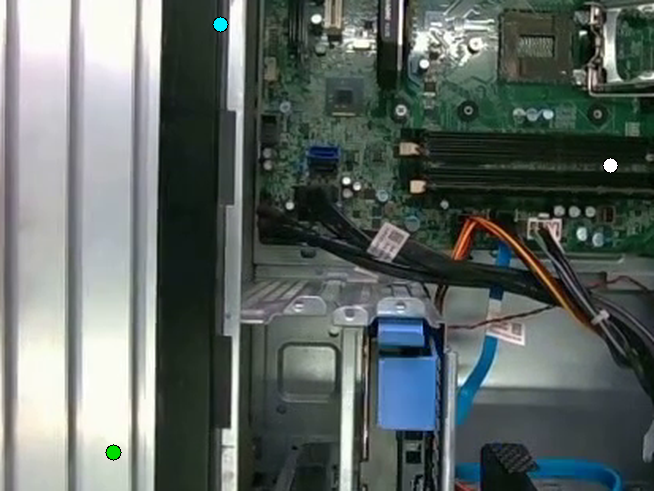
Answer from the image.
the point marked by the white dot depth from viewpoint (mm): 347
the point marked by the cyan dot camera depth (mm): 211
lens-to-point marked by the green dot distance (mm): 401
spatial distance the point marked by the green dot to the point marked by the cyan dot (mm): 294
